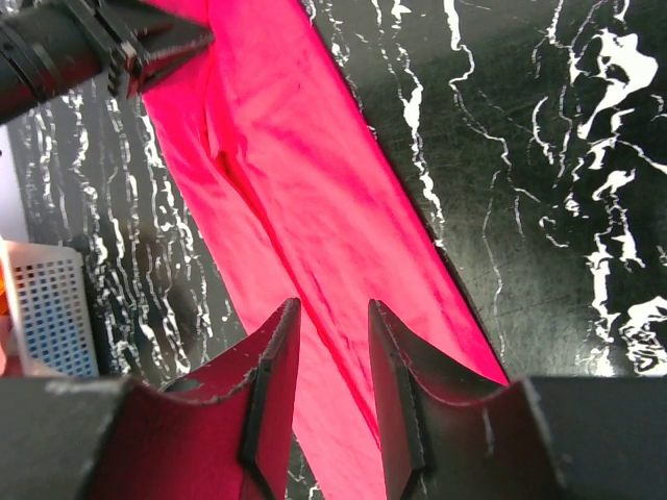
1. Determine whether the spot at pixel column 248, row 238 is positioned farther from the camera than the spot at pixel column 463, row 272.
yes
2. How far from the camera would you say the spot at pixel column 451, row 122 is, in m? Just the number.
0.280
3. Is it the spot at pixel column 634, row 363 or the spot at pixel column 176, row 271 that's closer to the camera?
spot at pixel column 634, row 363
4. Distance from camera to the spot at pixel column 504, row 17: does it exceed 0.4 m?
no
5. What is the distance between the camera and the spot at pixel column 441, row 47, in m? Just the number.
0.276
